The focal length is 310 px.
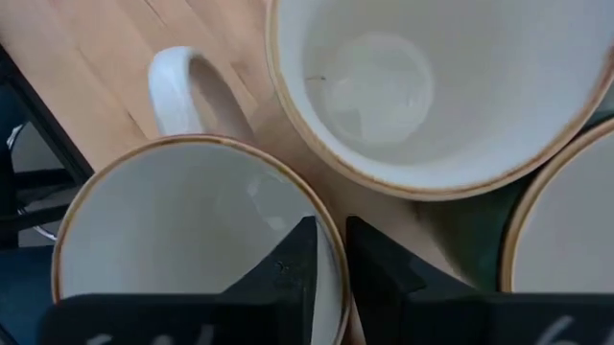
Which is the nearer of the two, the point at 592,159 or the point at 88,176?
the point at 592,159

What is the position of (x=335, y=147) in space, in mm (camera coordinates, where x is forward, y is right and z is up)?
(90, 9, 8)

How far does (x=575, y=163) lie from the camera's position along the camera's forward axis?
3.30 inches

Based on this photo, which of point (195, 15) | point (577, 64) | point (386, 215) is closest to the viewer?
point (577, 64)

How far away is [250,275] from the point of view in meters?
0.065

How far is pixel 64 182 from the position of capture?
0.886 ft

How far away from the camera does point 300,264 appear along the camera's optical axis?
0.230 ft

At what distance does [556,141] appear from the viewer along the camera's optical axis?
82mm

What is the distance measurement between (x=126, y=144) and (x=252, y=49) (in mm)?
132

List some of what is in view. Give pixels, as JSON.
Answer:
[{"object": "cream mug", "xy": [183, 240]}]

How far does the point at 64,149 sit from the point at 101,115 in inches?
1.76

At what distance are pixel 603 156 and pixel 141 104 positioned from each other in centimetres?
28.2

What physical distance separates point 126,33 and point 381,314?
0.284 metres

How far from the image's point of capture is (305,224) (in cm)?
9.6

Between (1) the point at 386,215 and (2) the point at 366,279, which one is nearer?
(2) the point at 366,279

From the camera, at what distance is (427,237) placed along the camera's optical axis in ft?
0.673

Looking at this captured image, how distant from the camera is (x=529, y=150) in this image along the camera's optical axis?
0.086 m

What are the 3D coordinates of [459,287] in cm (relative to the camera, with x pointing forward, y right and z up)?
(6.0, 3.0, -2.2)
